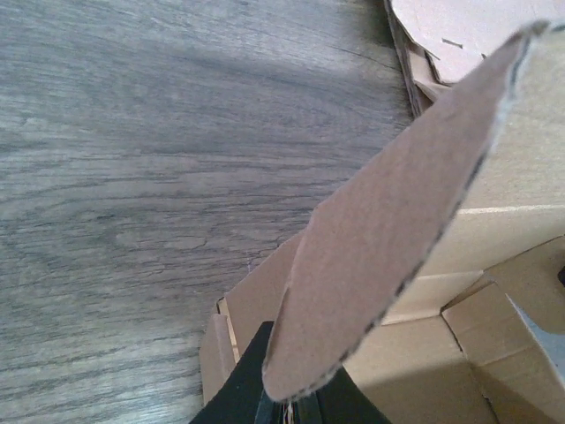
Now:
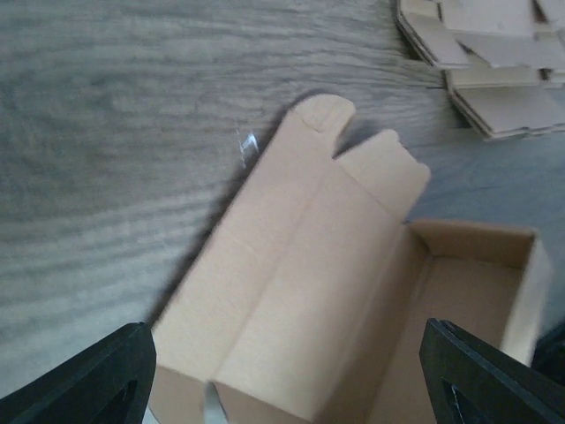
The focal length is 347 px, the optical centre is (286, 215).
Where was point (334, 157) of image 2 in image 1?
hidden
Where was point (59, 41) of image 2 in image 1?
[74, 178]
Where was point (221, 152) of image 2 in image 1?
[228, 288]
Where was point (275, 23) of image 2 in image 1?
[295, 154]
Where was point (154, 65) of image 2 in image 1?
[166, 199]
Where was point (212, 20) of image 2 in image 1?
[230, 154]
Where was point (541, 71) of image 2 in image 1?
out of view
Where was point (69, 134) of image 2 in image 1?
[63, 271]
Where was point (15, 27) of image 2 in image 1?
[35, 169]
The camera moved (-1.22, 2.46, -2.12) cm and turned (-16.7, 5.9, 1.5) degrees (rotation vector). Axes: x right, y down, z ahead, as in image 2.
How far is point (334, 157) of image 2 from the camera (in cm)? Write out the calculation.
Match in image 1: hidden, so can't triangulate
Depth ≈ 26.3 cm
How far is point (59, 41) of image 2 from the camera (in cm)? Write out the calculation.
Match in image 1: (74, 178)
Lens distortion: small
Without the rotation = (74, 178) rotated by (16.7, -5.9, -1.5) degrees = (-1, 69)
Shift in x = -1 - 59 = -60 px
Pixels from centre = -1 - 286 = -287 px
Depth = (focal length * move right - pixels from centre * move ahead) / shift = (347 * (-1.22) - (-287) * (-2.12)) / (-60) = (-423.34 - 608.44) / (-60) = -1031.78 / (-60) = 17.2 cm
